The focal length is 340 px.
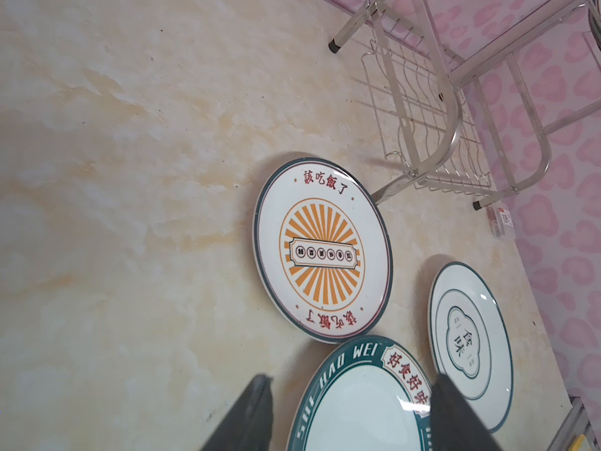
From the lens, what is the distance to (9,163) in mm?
240

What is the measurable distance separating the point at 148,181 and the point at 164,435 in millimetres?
168

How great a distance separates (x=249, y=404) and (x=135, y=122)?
0.869ft

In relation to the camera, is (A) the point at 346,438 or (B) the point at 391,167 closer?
(A) the point at 346,438

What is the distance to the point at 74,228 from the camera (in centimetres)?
24.9

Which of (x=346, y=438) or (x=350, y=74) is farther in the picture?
(x=350, y=74)

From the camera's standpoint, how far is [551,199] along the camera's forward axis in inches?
26.30

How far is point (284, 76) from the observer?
1.334 ft

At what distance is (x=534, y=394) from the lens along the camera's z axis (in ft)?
1.758

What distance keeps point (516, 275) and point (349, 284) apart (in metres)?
0.463

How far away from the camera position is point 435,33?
340 millimetres

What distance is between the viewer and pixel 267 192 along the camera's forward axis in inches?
12.85

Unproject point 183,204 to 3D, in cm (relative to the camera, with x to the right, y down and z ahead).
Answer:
(-9.3, -1.7, 29.5)

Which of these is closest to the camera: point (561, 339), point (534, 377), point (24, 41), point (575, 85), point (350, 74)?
point (24, 41)

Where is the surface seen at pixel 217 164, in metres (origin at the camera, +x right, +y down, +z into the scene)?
(-0.073, -0.054, 0.323)

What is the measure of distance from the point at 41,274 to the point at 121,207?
0.195 ft

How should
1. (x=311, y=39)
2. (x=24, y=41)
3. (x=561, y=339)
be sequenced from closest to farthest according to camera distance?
(x=24, y=41)
(x=311, y=39)
(x=561, y=339)

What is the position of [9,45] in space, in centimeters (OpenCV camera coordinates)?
(-19.7, -11.8, 25.7)

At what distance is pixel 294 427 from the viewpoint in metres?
0.269

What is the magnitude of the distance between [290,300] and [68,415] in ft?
0.523

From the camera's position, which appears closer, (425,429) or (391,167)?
(425,429)

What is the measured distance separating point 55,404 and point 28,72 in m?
0.205

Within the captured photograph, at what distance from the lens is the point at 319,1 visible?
0.500m
